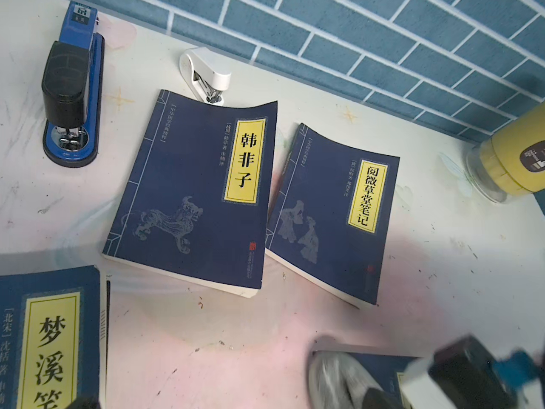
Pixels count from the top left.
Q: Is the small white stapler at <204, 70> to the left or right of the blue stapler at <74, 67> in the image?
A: Right
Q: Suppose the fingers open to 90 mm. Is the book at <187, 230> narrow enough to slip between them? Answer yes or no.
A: No
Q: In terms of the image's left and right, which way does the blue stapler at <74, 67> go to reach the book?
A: Right
